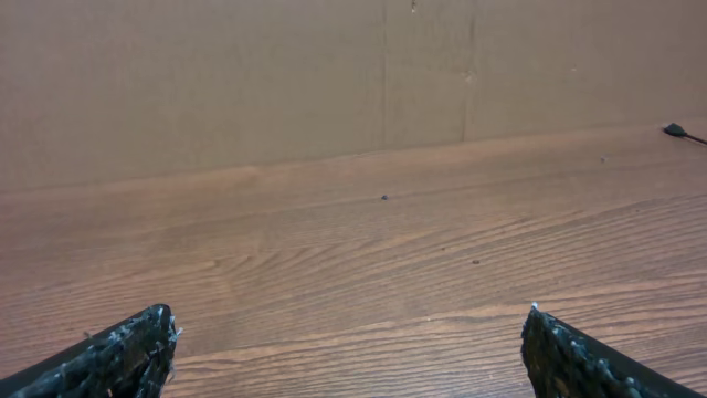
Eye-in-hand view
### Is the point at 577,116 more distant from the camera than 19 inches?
yes

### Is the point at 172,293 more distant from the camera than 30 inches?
no

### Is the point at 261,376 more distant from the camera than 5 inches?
yes

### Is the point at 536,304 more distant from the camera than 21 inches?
no

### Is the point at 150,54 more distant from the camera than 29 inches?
no

